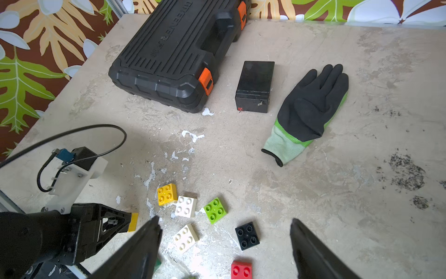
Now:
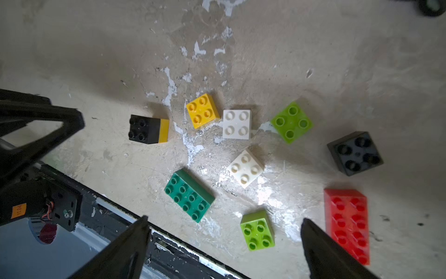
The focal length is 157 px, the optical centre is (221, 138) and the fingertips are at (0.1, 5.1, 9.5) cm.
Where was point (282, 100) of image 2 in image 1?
[215, 194]
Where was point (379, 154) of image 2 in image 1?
[257, 237]
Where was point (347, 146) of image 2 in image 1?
[242, 229]
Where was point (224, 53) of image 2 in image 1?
[187, 161]
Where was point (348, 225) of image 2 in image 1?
out of view
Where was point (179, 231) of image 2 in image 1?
out of view
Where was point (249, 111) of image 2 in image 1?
[193, 198]
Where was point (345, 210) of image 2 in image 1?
[239, 276]
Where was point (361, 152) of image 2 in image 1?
[249, 234]
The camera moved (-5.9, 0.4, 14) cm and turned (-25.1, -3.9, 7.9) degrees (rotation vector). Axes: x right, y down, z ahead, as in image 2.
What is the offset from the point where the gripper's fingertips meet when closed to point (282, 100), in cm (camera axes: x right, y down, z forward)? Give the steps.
In image 1: (215, 194)
Lens distortion: small
With the camera's turn undone = (215, 194) rotated by (25.1, 3.9, -7.9) degrees = (229, 123)
Shift in x = 229 - 282 = -53 px
Pixels from centre = 229 - 221 = 8 px
Depth = (focal length · move right - pixels from centre · move ahead) / shift = (157 · (-5.9) - 8 · 14) / (-53) = (-926.3 - 112) / (-53) = -1038.3 / (-53) = 19.6 cm
Right of the camera ≈ 7.6 cm
Down from the camera ≈ -4.5 cm
Offset = (right, down, depth) - fingertips = (7.6, -4.5, 19.6) - (0.1, 5.1, 9.5) = (7.5, -9.6, 10.1) cm
Is that point where the fingertips would close? no
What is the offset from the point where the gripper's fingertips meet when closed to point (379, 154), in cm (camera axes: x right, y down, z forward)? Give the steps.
In image 1: (257, 237)
Lens distortion: small
With the camera's turn undone = (257, 237) rotated by (25.1, 3.9, -7.9) degrees = (270, 153)
Shift in x = 270 - 379 = -109 px
Pixels from centre = 270 - 221 = 49 px
Depth = (focal length · move right - pixels from centre · move ahead) / shift = (157 · (-5.9) - 49 · 14) / (-109) = (-926.3 - 686) / (-109) = -1612.3 / (-109) = 14.8 cm
Right of the camera = (x - centre x) · depth / focal length = (379 - 221) · 14.8 / 157 = 14.9 cm
Down from the camera = (y - centre y) · depth / focal length = (154 - 138) · 14.8 / 157 = 1.5 cm
Offset = (right, down, depth) - fingertips = (14.9, 1.5, 14.8) - (0.1, 5.1, 9.5) = (14.8, -3.6, 5.3) cm
Is that point where the fingertips would close? no
